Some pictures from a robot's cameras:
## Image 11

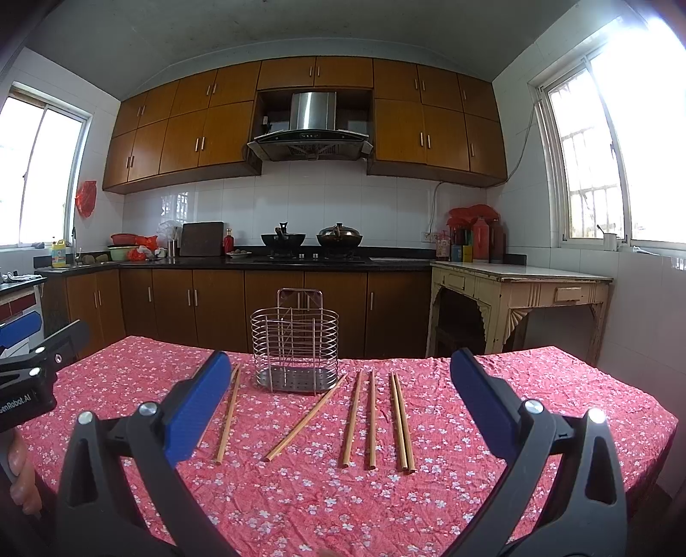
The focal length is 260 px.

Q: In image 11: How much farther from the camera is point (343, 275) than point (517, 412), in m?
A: 1.44 metres more distance.
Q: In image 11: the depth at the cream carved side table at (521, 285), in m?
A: Looks like 0.74 metres.
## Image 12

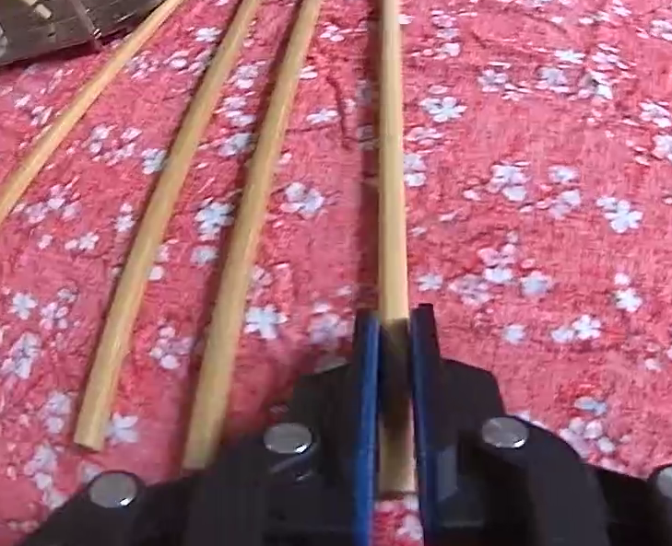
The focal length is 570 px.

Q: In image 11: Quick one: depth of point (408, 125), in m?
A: It's about 1.58 metres away.
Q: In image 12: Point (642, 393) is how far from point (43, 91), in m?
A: approx 0.24 metres
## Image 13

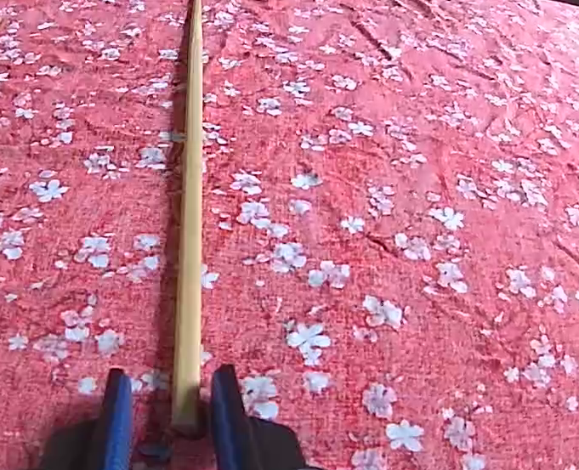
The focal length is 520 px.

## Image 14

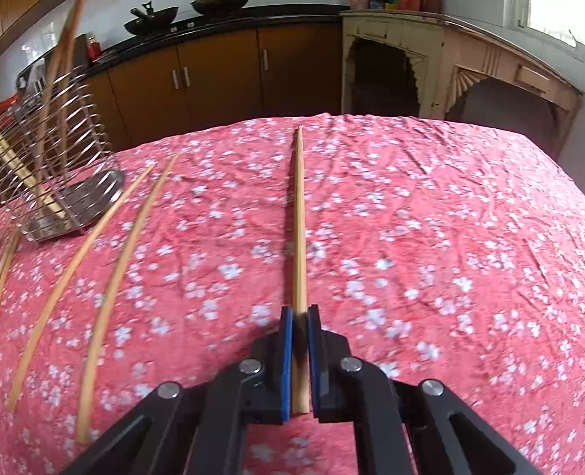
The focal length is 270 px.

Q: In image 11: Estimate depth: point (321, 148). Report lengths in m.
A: Close to 1.70 metres.
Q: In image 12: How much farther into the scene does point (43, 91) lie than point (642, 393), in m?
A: 0.10 metres more distance.
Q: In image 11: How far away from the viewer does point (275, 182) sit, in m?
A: About 1.95 metres.
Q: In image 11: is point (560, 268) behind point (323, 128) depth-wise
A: No.
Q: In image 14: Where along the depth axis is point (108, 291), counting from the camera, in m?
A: It's 0.13 metres away.
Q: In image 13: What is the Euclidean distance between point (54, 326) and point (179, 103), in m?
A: Roughly 0.11 metres.
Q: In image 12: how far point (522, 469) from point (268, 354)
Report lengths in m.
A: About 0.07 metres, straight-line.
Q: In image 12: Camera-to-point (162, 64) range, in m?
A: About 0.20 metres.
